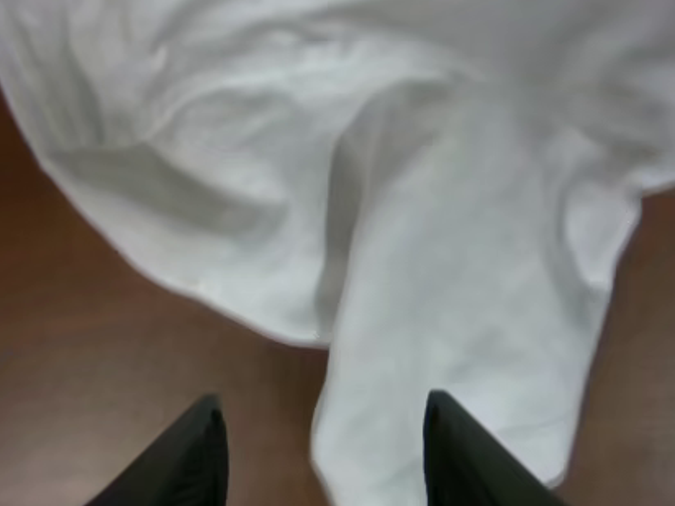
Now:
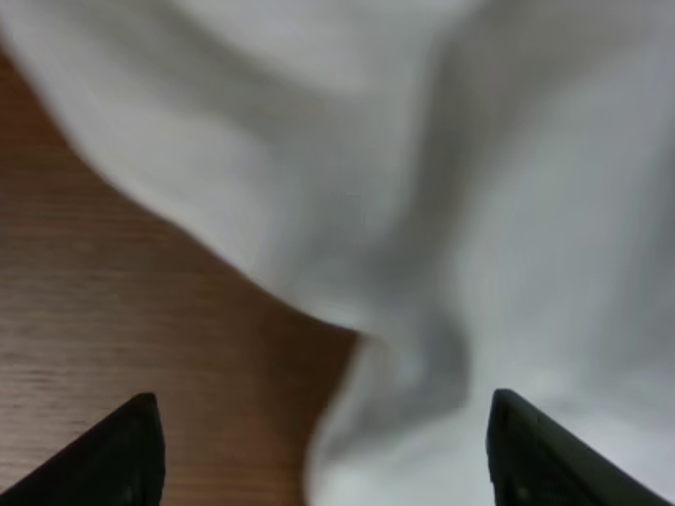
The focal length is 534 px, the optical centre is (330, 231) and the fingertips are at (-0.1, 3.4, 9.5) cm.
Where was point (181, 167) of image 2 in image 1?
[192, 264]
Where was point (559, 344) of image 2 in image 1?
[441, 333]
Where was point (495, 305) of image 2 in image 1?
[400, 313]
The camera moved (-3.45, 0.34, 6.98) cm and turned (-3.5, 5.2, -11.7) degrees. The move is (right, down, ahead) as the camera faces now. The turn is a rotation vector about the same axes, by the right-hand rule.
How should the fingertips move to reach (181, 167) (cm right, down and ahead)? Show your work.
In image 1: (192, 264)
Lens distortion: small
Corrected for the turn = (192, 264) rotated by (3.5, -5.2, 11.7) degrees = (139, 198)
Parallax in x = 139 - 181 = -42 px
Pixels from centre = 139 - 330 = -191 px
Depth = (focal length * move right - pixels from centre * move ahead) / parallax = (534 * (-3.45) - (-191) * 6.98) / (-42) = (-1842.3 - (-1333.18)) / (-42) = -509.12 / (-42) = 12.1 cm
Right of the camera = (x - centre x) * depth / focal length = (181 - 330) * 12.1 / 534 = -3.4 cm
Down from the camera = (y - centre y) * depth / focal length = (167 - 231) * 12.1 / 534 = -1.5 cm
Offset = (right, down, depth) - fingertips = (-3.4, -1.5, 12.1) - (-0.1, 3.4, 9.5) = (-3.3, -4.9, 2.6) cm
Between the fingers? no
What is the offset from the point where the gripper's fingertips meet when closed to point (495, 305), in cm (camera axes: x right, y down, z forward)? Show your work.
In image 1: (400, 313)
Lens distortion: small
Corrected for the turn = (400, 313) rotated by (3.5, -5.2, 11.7) degrees = (337, 287)
Parallax in x = 337 - 495 = -158 px
Pixels from centre = 337 - 330 = 7 px
Depth = (focal length * move right - pixels from centre * move ahead) / parallax = (534 * (-3.45) - 7 * 6.98) / (-158) = (-1842.3 - 48.86) / (-158) = -1891.16 / (-158) = 12.0 cm
Right of the camera = (x - centre x) * depth / focal length = (495 - 330) * 12.0 / 534 = 3.7 cm
Down from the camera = (y - centre y) * depth / focal length = (305 - 231) * 12.0 / 534 = 1.7 cm
Offset = (right, down, depth) - fingertips = (3.7, 1.7, 12.0) - (-0.1, 3.4, 9.5) = (3.8, -1.7, 2.5) cm
Between the fingers? no
